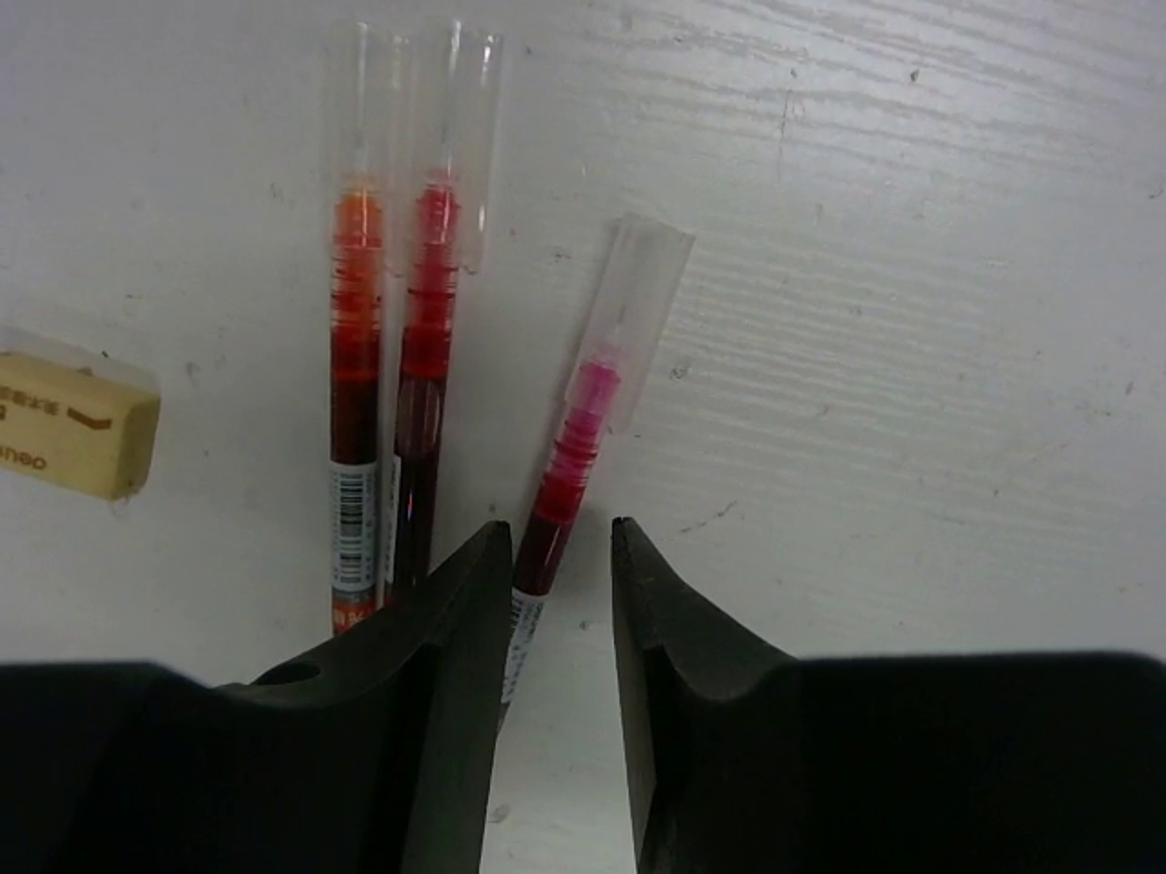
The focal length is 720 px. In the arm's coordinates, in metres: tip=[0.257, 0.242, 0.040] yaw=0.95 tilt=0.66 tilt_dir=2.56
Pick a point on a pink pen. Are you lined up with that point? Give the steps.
Pink pen: pixel (649, 250)
Going straight down, the gripper lands at: (563, 524)
Offset right in the image ≈ 0.018 m
Offset up in the image ≈ 0.057 m
Image right, in the arm's axes = (cos(yaw), sin(yaw)) = (cos(0.95), sin(0.95)) = (0.582, 0.813)
Image up, in the arm's axes = (-sin(yaw), cos(yaw)) = (-0.813, 0.582)
Move = offset right · image right + offset up · image up = 0.018 · (0.582, 0.813) + 0.057 · (-0.813, 0.582) = (-0.036, 0.048) m
New position = tip + move = (0.257, 0.242) + (-0.036, 0.048) = (0.221, 0.290) m
Distance to move = √((-0.036)² + 0.048²) = 0.060 m
Lined up (within 0.02 m)? 0.060 ≥ 0.02, so no
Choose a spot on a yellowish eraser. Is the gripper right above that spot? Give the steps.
Yellowish eraser: pixel (79, 428)
Going straight down, the gripper lands at: (563, 524)
Offset right in the image ≈ -0.097 m
Offset up in the image ≈ 0.024 m
Image right, in the arm's axes = (cos(yaw), sin(yaw)) = (cos(0.95), sin(0.95)) = (0.582, 0.813)
Image up, in the arm's axes = (-sin(yaw), cos(yaw)) = (-0.813, 0.582)
Move = offset right · image right + offset up · image up = -0.097 · (0.582, 0.813) + 0.024 · (-0.813, 0.582) = (-0.076, -0.065) m
New position = tip + move = (0.257, 0.242) + (-0.076, -0.065) = (0.181, 0.177) m
Distance to move = √((-0.076)² + (-0.065)²) = 0.100 m
Lined up (within 0.02 m)? 0.100 ≥ 0.02, so no
